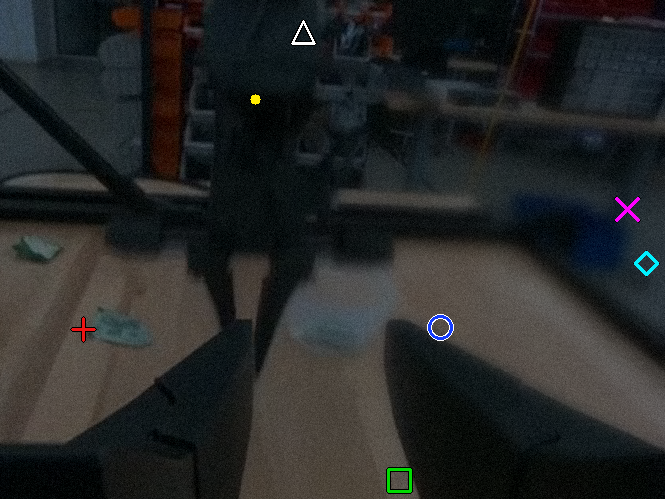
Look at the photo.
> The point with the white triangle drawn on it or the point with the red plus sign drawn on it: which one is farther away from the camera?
point with the red plus sign drawn on it
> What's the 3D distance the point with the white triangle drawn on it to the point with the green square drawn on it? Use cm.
27.8
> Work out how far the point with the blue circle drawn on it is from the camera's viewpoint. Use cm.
51.5
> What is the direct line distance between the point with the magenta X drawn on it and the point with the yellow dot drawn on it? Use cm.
306.3
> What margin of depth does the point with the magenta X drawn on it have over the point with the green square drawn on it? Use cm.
255.4
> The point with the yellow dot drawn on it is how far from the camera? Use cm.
26.6
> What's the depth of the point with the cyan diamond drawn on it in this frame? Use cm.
291.5
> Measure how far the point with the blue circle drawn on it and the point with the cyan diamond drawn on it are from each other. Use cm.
284.8
